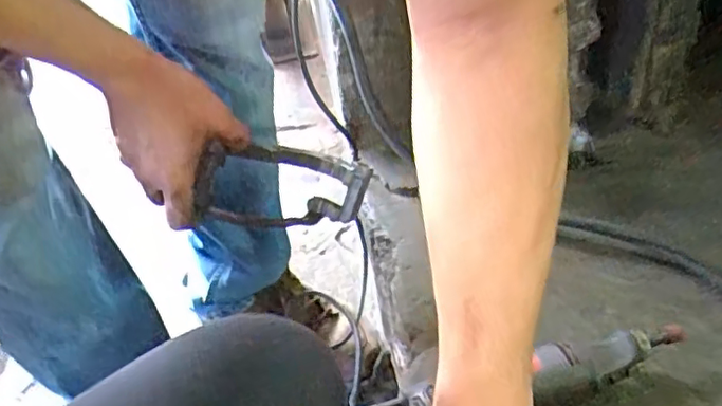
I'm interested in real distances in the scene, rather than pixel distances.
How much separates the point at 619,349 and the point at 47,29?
47.6 centimetres

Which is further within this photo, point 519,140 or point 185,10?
point 185,10

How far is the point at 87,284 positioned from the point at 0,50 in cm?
21.9

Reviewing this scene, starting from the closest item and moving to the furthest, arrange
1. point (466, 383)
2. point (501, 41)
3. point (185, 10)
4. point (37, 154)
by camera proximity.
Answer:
1. point (501, 41)
2. point (466, 383)
3. point (37, 154)
4. point (185, 10)

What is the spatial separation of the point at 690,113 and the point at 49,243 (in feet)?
2.181

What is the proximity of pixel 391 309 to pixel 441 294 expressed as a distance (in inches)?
11.26

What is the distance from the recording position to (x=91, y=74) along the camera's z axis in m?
0.460

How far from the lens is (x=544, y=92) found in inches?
13.47

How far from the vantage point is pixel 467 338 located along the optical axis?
380mm

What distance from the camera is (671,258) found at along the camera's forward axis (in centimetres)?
61.2

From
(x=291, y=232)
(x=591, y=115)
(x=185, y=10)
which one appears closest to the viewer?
(x=185, y=10)

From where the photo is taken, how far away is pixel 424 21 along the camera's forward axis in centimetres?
35.4

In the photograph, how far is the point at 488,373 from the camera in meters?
0.377

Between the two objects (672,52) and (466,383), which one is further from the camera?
(672,52)

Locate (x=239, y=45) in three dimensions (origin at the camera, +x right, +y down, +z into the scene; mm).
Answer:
(-108, -140, 583)

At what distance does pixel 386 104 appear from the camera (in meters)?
0.786

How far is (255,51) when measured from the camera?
59.2 cm

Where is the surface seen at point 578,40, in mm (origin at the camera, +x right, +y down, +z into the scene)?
(229, -170, 684)

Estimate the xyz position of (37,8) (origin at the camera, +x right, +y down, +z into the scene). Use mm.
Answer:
(-205, -123, 416)

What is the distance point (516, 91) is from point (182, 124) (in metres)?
0.253

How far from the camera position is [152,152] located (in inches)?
19.11

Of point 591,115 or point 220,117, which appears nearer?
point 220,117

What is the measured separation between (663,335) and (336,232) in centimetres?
57.0
